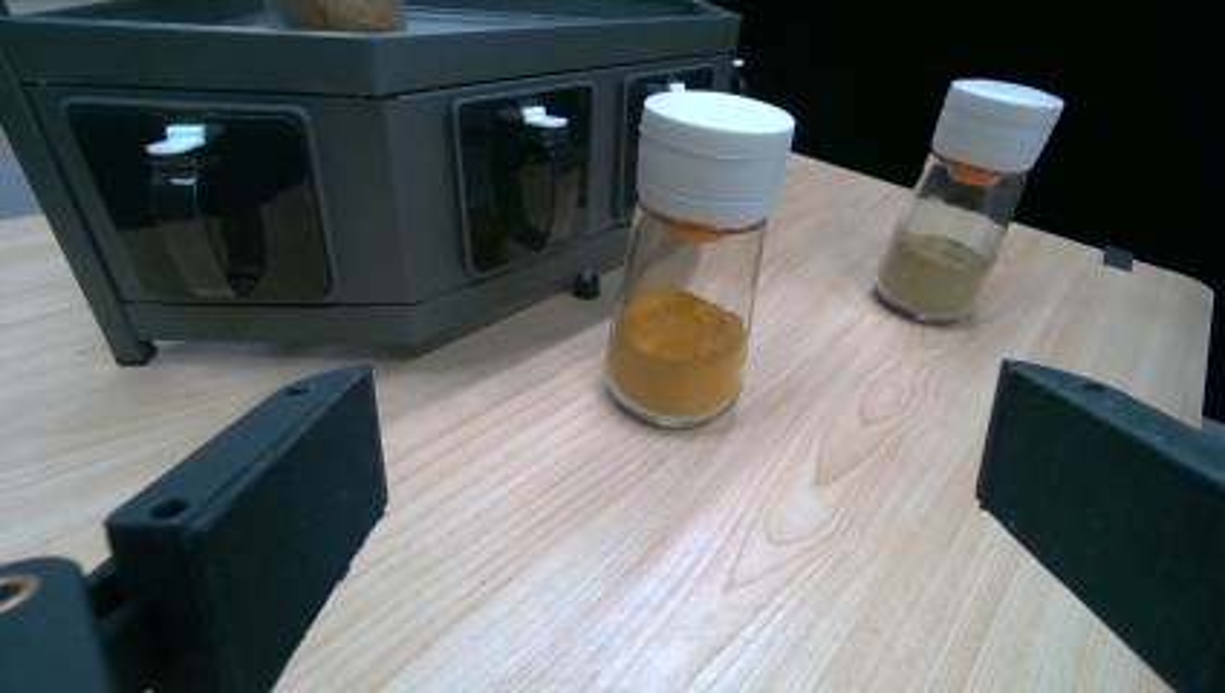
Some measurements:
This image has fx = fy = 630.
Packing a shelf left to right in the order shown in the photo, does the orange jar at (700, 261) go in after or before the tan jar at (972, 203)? before
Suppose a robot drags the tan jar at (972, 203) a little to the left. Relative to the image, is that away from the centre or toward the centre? toward the centre
